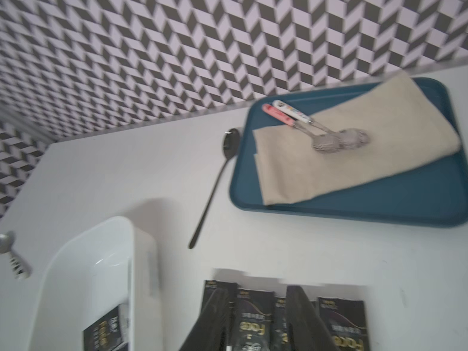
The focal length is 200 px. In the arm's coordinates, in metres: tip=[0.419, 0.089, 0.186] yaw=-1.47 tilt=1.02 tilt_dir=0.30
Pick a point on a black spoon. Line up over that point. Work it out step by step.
Black spoon: at (232, 136)
Going straight down, the gripper lands at: (283, 299)
Offset right in the picture ~ -0.066 m
Offset up in the picture ~ 0.238 m
Picture right, in the arm's axes = (cos(yaw), sin(yaw)) = (cos(-1.47), sin(-1.47)) = (0.101, -0.995)
Picture up, in the arm's axes = (-sin(yaw), cos(yaw)) = (0.995, 0.101)
Move = offset right * picture right + offset up * picture up = -0.066 * (0.101, -0.995) + 0.238 * (0.995, 0.101) = (0.230, 0.090) m
New position = tip + move = (0.419, 0.089) + (0.230, 0.090) = (0.649, 0.179) m
Distance to move = sqrt(0.230**2 + 0.090**2) = 0.247 m
Lined up before the move (within 0.02 m)? 0.247 >= 0.02, so no
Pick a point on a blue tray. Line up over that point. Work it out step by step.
Blue tray: at (429, 195)
Going straight down, the gripper lands at: (283, 299)
Offset right in the picture ~ 0.178 m
Offset up in the picture ~ 0.101 m
Picture right, in the arm's axes = (cos(yaw), sin(yaw)) = (cos(-1.47), sin(-1.47)) = (0.101, -0.995)
Picture up, in the arm's axes = (-sin(yaw), cos(yaw)) = (0.995, 0.101)
Move = offset right * picture right + offset up * picture up = 0.178 * (0.101, -0.995) + 0.101 * (0.995, 0.101) = (0.118, -0.167) m
New position = tip + move = (0.419, 0.089) + (0.118, -0.167) = (0.537, -0.078) m
Distance to move = sqrt(0.118**2 + (-0.167)**2) = 0.204 m
Lined up before the move (within 0.02 m)? 0.204 >= 0.02, so no
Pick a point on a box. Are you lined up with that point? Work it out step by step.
Box: at (341, 314)
Going straight down, the gripper lands at: (283, 299)
Offset right in the picture ~ 0.055 m
Offset up in the picture ~ -0.012 m
Picture right, in the arm's axes = (cos(yaw), sin(yaw)) = (cos(-1.47), sin(-1.47)) = (0.101, -0.995)
Picture up, in the arm's axes = (-sin(yaw), cos(yaw)) = (0.995, 0.101)
Move = offset right * picture right + offset up * picture up = 0.055 * (0.101, -0.995) + (-0.012) * (0.995, 0.101) = (-0.006, -0.056) m
New position = tip + move = (0.419, 0.089) + (-0.006, -0.056) = (0.413, 0.033) m
Distance to move = sqrt((-0.006)**2 + (-0.056)**2) = 0.056 m
Lined up (within 0.02 m)? 0.056 >= 0.02, so no
